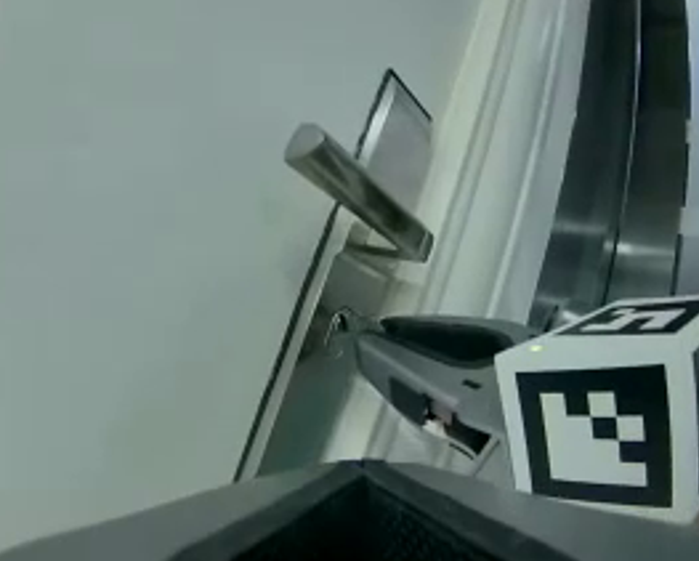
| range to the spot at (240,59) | 8.4 inches |
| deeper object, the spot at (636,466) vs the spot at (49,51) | the spot at (49,51) |
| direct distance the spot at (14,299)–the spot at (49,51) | 4.6 inches |
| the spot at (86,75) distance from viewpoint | 6.2 inches |
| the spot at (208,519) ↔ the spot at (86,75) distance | 7.7 inches |
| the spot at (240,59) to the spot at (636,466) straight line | 10.6 inches |
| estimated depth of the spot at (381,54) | 11.6 inches |
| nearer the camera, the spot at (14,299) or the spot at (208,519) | the spot at (208,519) |
